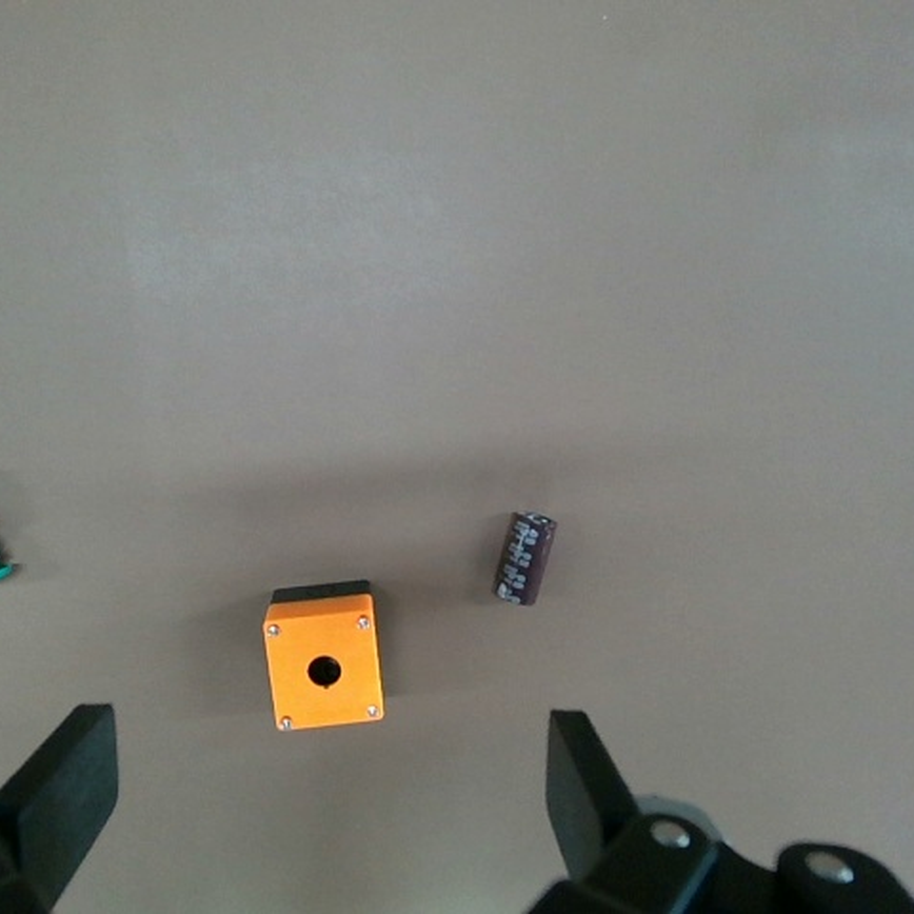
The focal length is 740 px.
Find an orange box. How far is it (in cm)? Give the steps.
Location: (320, 638)
Edges: (315, 587), (329, 725)
Size in the image = sqrt((329 - 315)^2 + (725 - 587)^2) = 139 px
Real size: about 9.3 cm
Distance from the camera = focal length * real size / size in the image = 740 * 9.3 / 139 = 49.5 cm
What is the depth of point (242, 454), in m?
0.519
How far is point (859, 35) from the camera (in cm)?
49.0
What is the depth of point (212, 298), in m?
0.499
